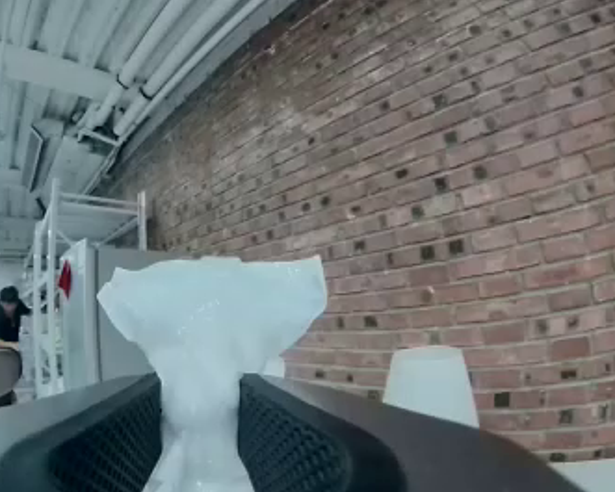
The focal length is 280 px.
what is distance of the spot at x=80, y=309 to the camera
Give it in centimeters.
about 79.5 centimeters
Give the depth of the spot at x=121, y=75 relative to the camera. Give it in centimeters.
about 114.5 centimeters
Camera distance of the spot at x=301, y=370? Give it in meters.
about 0.996 meters
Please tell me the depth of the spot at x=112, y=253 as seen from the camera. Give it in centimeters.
about 91.2 centimeters
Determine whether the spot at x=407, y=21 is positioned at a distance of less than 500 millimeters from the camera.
no
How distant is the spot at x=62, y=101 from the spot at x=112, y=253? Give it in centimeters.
about 169.3 centimeters
